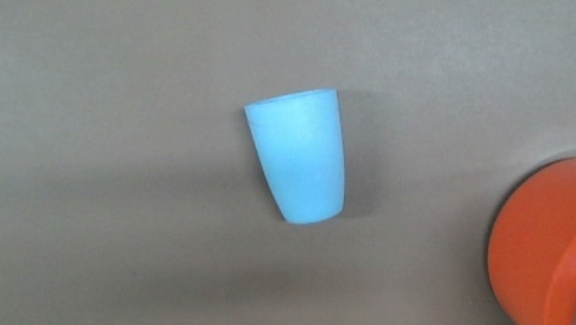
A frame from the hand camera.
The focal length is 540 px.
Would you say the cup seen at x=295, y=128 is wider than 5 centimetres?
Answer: yes
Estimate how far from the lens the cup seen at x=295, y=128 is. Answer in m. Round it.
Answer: 0.42 metres
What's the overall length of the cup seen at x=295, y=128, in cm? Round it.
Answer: 11 centimetres
